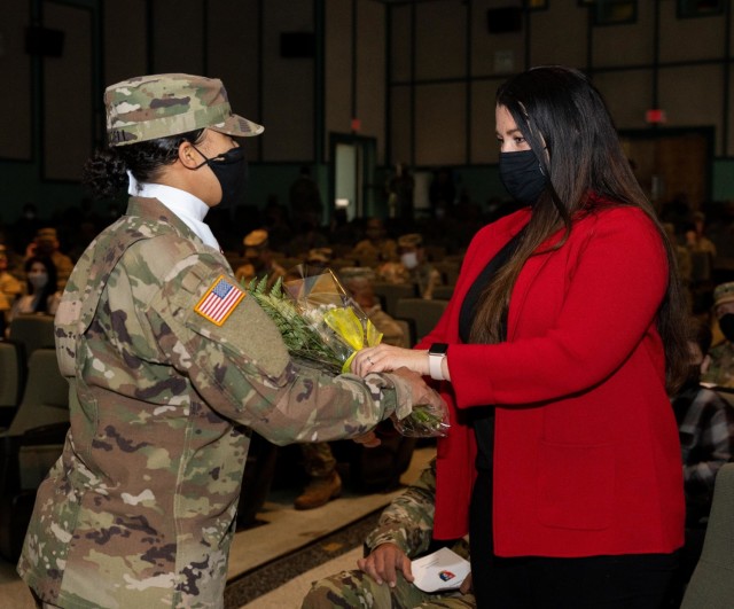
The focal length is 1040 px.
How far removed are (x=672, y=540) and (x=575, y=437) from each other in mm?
248

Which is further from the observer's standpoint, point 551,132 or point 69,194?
point 69,194

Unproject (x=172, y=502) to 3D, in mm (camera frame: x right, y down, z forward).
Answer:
(-320, 327, 1708)

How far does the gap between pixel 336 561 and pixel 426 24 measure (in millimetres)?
20617

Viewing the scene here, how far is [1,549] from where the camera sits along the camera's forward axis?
169 inches

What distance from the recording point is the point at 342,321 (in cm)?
205

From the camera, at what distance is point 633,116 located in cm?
2164

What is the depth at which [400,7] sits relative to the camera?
78.2 feet

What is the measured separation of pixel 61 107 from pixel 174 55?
3121 mm

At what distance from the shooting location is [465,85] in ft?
76.2

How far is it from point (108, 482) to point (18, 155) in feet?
56.9

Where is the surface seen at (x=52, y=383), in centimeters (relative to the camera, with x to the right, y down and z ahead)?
(-146, 37, 482)

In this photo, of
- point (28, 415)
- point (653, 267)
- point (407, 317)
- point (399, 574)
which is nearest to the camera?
point (653, 267)

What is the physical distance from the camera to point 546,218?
74.7 inches

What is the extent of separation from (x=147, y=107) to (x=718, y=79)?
67.7ft

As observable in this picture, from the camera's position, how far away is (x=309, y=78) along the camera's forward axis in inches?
840

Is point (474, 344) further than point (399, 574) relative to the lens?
No

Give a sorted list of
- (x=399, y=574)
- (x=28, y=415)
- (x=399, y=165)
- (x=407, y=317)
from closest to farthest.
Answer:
(x=399, y=574) < (x=28, y=415) < (x=407, y=317) < (x=399, y=165)

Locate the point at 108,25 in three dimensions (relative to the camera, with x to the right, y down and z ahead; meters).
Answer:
(-4.88, -5.26, 19.56)

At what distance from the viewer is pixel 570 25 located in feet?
72.3

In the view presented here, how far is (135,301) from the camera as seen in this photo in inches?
65.3

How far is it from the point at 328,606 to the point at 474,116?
2119 cm
